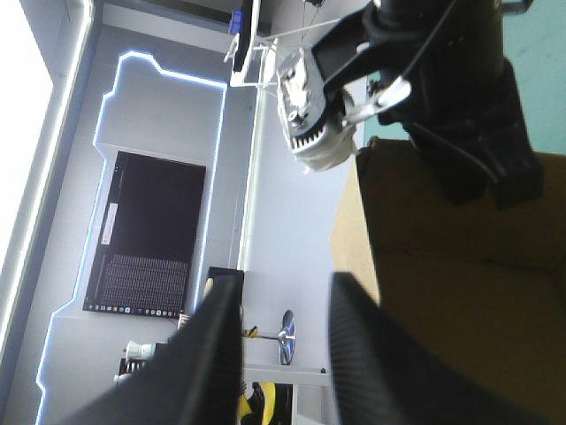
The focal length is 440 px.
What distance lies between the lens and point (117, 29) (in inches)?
242.27

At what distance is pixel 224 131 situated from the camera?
6133mm

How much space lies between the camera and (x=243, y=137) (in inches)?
242.39

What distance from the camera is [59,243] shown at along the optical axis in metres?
5.353

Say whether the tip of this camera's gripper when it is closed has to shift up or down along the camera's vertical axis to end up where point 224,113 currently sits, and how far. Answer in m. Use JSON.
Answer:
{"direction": "up", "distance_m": 1.121}

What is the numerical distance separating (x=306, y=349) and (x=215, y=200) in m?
3.215

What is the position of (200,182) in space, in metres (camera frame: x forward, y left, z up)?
(5.915, 1.073, 0.107)

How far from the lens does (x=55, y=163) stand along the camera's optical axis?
17.769 feet

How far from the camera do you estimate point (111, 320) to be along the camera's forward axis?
17.020ft

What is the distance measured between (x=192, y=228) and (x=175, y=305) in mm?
972

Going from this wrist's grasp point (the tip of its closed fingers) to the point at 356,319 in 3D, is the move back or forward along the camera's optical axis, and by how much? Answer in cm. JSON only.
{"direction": "back", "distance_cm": 3.0}

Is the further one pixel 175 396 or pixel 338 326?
pixel 338 326

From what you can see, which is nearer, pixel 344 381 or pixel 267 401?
pixel 344 381

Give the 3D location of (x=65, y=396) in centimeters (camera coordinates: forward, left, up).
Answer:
(486.5, 235.1, -226.4)

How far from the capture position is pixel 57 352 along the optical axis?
4980 mm

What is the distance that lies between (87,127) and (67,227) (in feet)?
4.358

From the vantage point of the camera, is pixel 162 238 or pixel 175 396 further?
pixel 162 238

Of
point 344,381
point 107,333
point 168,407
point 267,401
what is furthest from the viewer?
point 107,333

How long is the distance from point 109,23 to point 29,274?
343.6cm

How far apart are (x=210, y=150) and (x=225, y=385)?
19.850 ft

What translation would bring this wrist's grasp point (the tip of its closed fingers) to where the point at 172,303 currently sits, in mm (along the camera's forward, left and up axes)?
(5267, 1310, -1350)

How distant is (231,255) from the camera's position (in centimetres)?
570.7

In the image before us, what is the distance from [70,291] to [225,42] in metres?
3.805

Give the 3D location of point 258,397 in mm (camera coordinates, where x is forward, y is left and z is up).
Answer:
(3426, 163, -1606)

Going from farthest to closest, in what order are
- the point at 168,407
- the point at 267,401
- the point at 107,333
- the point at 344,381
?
the point at 107,333, the point at 267,401, the point at 344,381, the point at 168,407

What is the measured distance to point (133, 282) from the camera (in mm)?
5374

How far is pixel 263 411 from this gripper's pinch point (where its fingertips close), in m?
3.541
